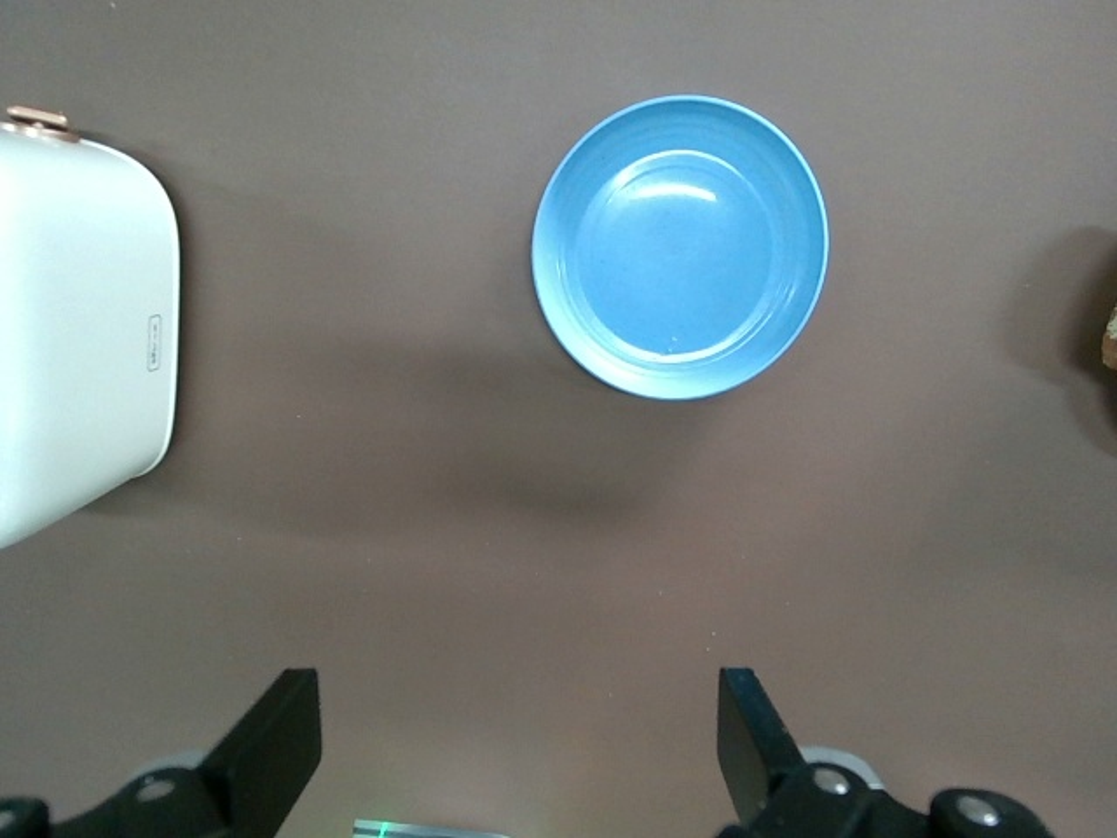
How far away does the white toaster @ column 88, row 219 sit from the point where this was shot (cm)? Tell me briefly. From the lens, the white toaster @ column 88, row 219 is about 36.9 centimetres away.
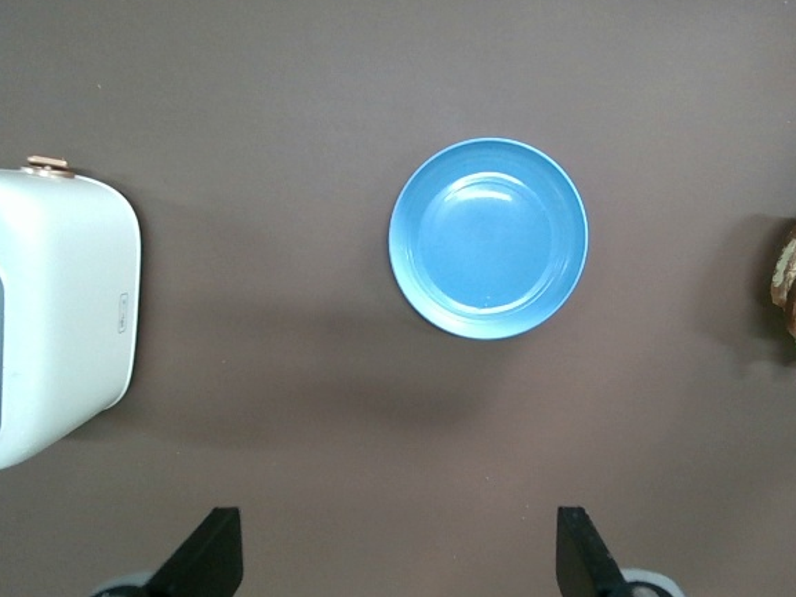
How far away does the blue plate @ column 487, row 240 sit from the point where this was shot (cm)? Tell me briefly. From the lens, the blue plate @ column 487, row 240 is about 54.9 centimetres away.
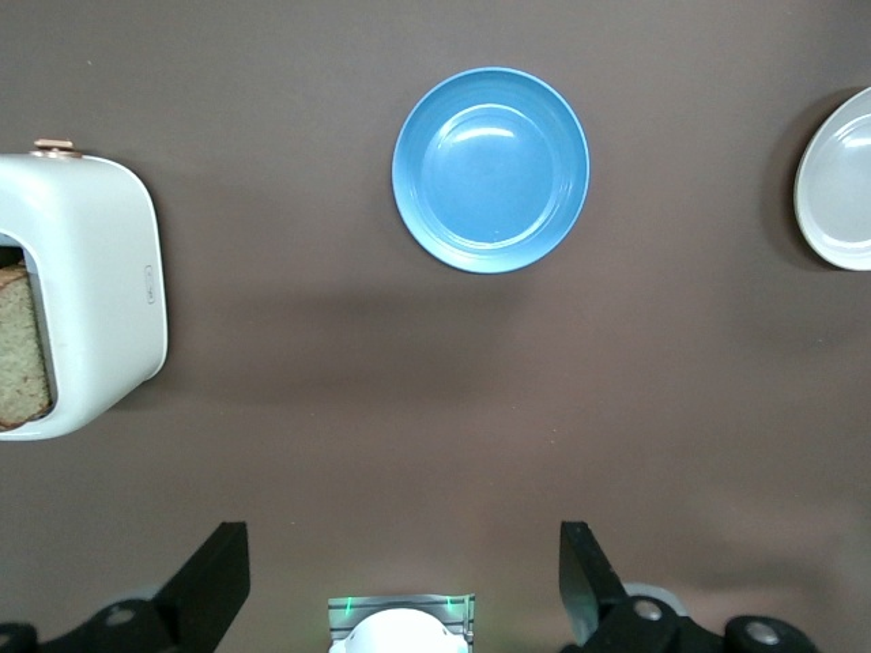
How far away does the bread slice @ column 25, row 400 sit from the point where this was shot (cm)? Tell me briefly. From the lens, the bread slice @ column 25, row 400 is about 39.0 centimetres away.
